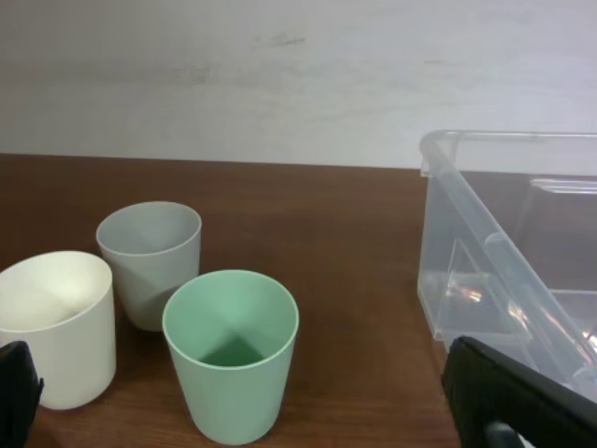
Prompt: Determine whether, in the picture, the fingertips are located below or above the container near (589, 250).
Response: The fingertips appear below the container near (589, 250) in the picture.

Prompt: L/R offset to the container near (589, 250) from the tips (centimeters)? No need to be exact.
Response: Maybe 28 cm to the right.

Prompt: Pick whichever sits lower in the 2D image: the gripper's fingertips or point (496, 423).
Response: In the 2D image, point (496, 423) appears lower than the gripper's fingertips.

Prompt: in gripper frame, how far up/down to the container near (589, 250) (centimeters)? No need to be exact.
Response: The gripper's vertical error to the container near (589, 250), expressed in its own frame, is 11 cm down.

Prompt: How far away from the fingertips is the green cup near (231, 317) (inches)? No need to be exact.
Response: The green cup near (231, 317) is 8 in away.

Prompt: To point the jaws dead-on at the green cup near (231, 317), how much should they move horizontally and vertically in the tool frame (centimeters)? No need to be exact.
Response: It's 1 cm to the left and 12 cm down in the gripper's frame.

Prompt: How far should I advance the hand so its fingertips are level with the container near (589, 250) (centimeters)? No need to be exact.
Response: 23 cm or so.

